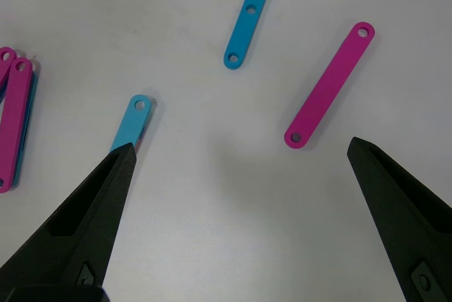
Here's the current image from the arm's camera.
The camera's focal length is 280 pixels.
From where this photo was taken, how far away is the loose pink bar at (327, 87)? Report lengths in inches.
Approximately 9.6 inches.
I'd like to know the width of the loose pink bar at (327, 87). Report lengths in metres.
0.019 metres wide.
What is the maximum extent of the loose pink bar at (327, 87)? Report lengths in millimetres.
I'd guess 130 millimetres.
